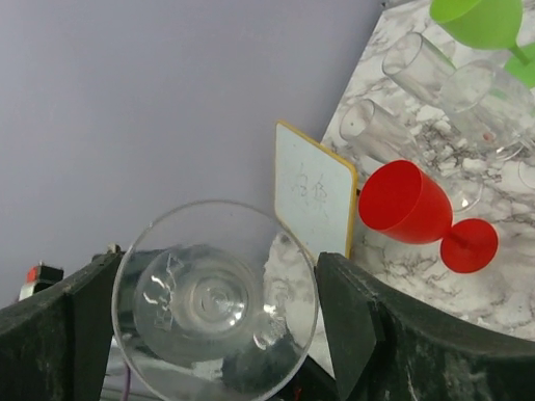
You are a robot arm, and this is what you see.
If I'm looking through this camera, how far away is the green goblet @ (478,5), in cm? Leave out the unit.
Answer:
44.5
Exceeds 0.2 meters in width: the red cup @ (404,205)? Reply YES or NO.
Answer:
NO.
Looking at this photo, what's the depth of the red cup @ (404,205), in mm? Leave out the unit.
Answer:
435
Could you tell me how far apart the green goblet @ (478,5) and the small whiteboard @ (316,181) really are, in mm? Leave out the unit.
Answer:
315
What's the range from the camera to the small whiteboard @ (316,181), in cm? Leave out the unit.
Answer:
66.5
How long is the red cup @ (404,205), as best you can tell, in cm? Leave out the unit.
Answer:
10.3
